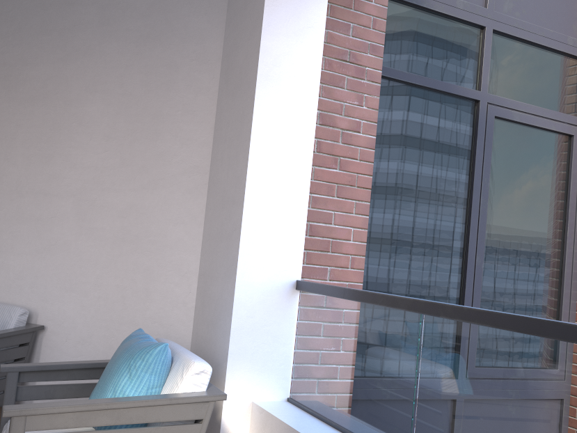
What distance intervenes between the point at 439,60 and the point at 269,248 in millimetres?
1782

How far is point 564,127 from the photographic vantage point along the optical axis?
4.37 metres

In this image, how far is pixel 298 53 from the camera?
10.3ft

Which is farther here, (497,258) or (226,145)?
(497,258)

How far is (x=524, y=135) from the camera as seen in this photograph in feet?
13.9

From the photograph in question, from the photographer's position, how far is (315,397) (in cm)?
285

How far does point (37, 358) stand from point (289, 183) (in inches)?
79.0

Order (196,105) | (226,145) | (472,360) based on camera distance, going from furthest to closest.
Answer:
(196,105) → (226,145) → (472,360)

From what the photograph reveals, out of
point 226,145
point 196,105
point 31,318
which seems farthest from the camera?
point 31,318

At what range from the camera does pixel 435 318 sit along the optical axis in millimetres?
2174

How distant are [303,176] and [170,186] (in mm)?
904

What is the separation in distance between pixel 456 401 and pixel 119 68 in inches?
112

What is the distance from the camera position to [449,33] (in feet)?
13.0

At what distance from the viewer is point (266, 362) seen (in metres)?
3.03

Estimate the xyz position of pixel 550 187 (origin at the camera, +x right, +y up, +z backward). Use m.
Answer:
(1.82, 0.20, -4.33)

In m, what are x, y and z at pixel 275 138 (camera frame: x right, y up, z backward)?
(-0.07, 0.39, -3.08)

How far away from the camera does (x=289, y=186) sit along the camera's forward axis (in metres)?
3.10

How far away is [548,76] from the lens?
14.3ft

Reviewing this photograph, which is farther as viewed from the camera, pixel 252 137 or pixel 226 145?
pixel 226 145

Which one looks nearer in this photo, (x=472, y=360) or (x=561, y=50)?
(x=472, y=360)

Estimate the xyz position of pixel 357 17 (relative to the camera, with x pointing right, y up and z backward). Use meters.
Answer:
(0.37, 1.06, -3.31)

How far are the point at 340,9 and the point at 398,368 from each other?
6.28ft

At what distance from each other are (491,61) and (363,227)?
1.66m
